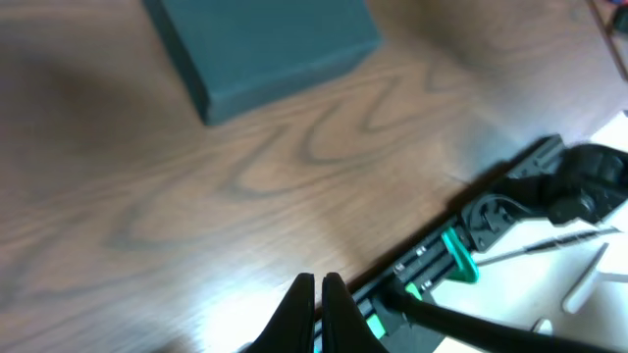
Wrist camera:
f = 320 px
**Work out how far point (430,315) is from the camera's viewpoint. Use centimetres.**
It's roughly 29.6 cm from the lens.

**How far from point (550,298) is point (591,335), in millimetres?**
Straight line: 117 mm.

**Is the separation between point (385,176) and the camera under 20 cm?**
No

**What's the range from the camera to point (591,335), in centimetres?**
Looks like 54.5 cm.

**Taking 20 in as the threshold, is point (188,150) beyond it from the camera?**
No

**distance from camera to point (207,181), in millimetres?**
About 335 mm from the camera.

